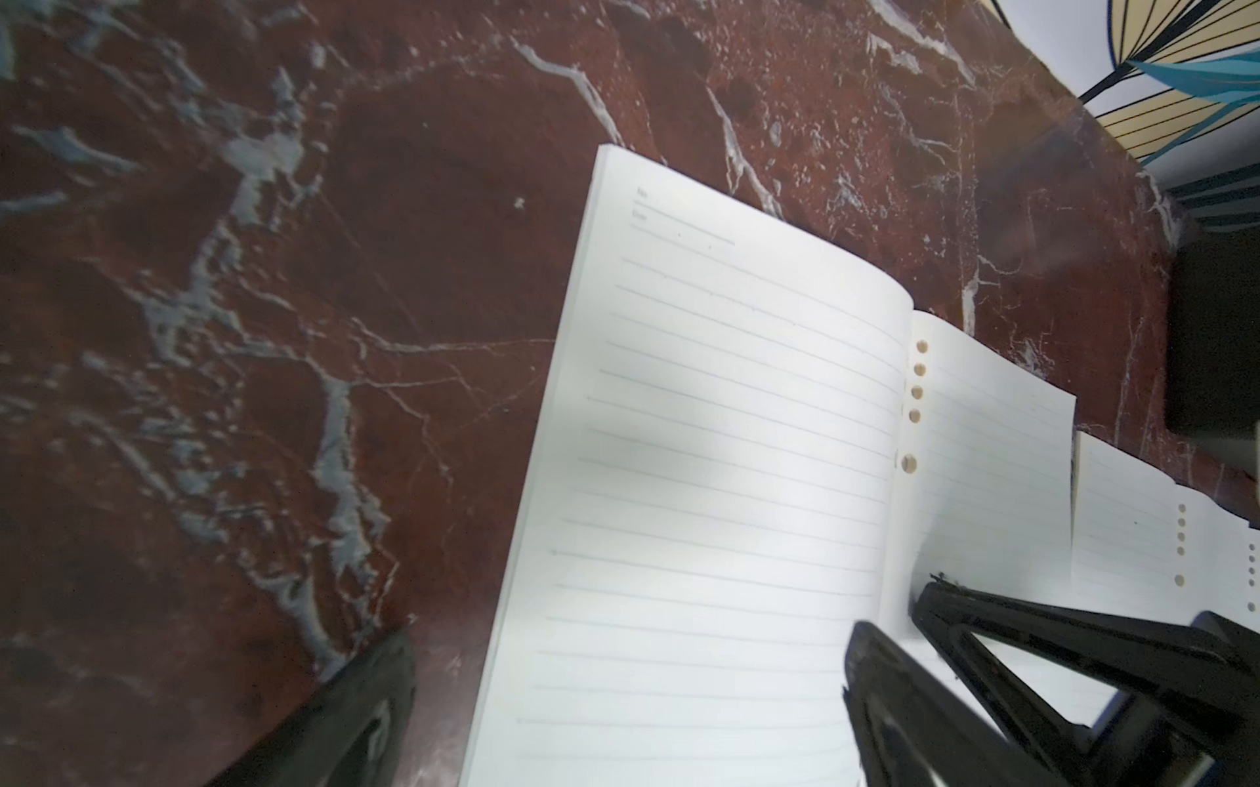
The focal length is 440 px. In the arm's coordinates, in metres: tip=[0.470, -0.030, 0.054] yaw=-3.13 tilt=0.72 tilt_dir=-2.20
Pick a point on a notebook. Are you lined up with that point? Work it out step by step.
Notebook: pixel (789, 449)
Where the gripper would land if lowered vertically: (576, 594)
Error right in the picture ≈ 0.080 m
Error up in the picture ≈ 0.036 m
Picture right, in the arm's axes = (cos(yaw), sin(yaw)) = (cos(-3.13), sin(-3.13)) = (-1.000, -0.012)
Picture up, in the arm's axes = (-sin(yaw), cos(yaw)) = (0.012, -1.000)
Move = error right × picture right + error up × picture up = 0.080 × (-1.000, -0.012) + 0.036 × (0.012, -1.000) = (-0.080, -0.037) m
Goal = tip + move = (0.470, -0.030) + (-0.080, -0.037) = (0.390, -0.067) m
Distance to move = √((-0.080)² + (-0.037)²) = 0.088 m
Lined up (within 0.02 m)? 0.088 ≥ 0.02, so no
